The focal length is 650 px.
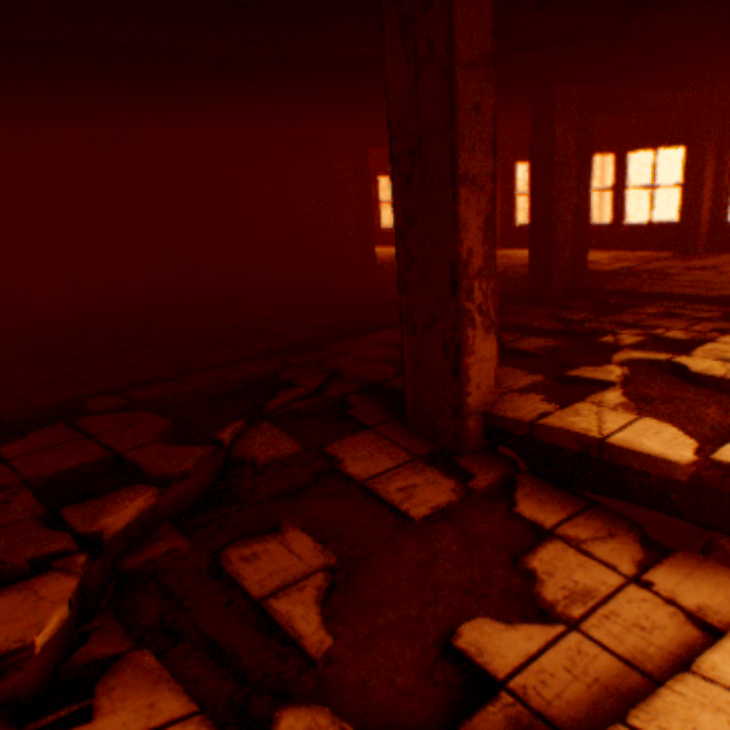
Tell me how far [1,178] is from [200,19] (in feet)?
19.7

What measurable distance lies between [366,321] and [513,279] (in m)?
3.75

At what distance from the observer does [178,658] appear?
283cm

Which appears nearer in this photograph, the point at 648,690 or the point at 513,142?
the point at 648,690

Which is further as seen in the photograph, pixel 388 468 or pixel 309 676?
pixel 388 468

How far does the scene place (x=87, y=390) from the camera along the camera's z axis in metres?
5.95

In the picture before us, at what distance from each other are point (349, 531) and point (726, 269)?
352 inches

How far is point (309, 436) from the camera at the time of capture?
4.92 metres

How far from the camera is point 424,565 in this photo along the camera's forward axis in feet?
11.6

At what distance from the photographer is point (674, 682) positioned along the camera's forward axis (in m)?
2.49

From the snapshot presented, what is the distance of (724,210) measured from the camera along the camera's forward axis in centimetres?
1226

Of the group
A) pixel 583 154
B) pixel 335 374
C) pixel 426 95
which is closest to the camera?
pixel 426 95

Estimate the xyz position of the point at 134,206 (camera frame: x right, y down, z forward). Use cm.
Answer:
(-356, -238, 1062)

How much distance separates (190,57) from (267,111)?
3.78 metres

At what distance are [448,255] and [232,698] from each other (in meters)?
2.91

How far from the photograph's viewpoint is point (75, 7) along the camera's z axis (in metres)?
4.37

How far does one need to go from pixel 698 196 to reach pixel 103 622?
41.1ft

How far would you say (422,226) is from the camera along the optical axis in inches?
174

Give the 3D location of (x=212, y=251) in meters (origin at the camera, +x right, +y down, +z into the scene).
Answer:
(-2.57, -1.87, 11.54)

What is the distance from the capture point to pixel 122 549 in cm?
348

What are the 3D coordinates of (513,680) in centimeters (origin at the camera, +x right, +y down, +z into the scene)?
(67, 142, 271)

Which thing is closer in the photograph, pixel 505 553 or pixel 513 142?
pixel 505 553

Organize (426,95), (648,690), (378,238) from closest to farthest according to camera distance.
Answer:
(648,690) < (426,95) < (378,238)
